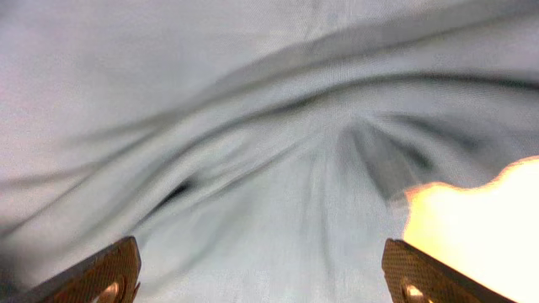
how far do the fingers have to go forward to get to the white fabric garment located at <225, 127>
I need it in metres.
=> 0.121 metres
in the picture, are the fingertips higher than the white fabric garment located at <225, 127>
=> no
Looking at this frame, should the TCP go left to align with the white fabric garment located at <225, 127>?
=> yes
